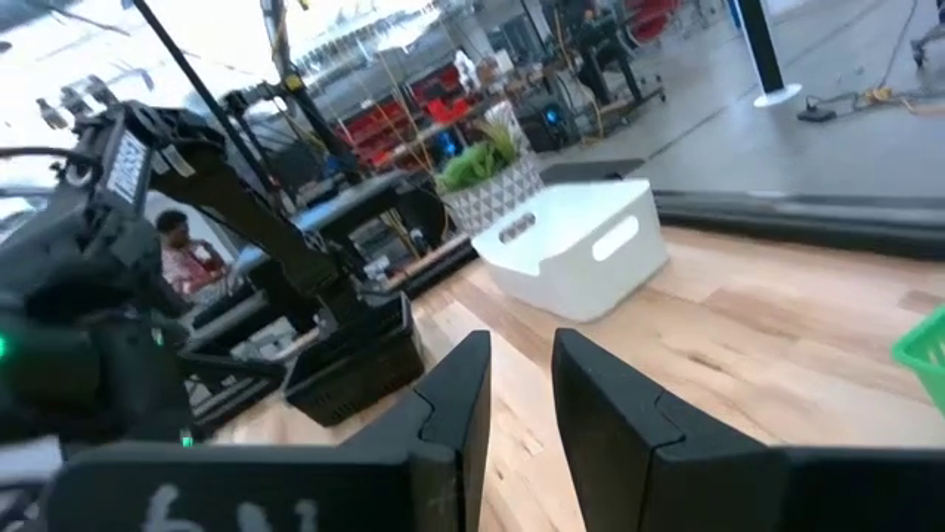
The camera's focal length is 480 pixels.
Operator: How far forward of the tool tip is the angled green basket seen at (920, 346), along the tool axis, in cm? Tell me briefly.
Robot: 9.2 cm or so.
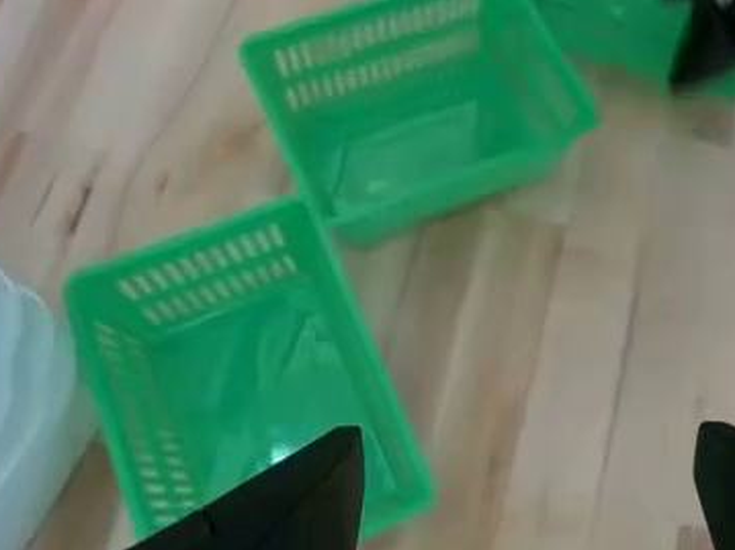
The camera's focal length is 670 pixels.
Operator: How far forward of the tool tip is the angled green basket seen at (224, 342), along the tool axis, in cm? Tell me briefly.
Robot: 22.5 cm or so.
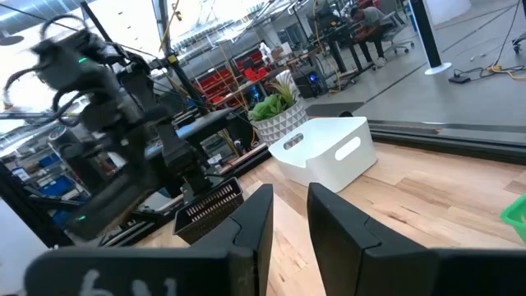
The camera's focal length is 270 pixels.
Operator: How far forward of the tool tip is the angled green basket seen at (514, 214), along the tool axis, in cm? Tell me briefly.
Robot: 8.9 cm or so.
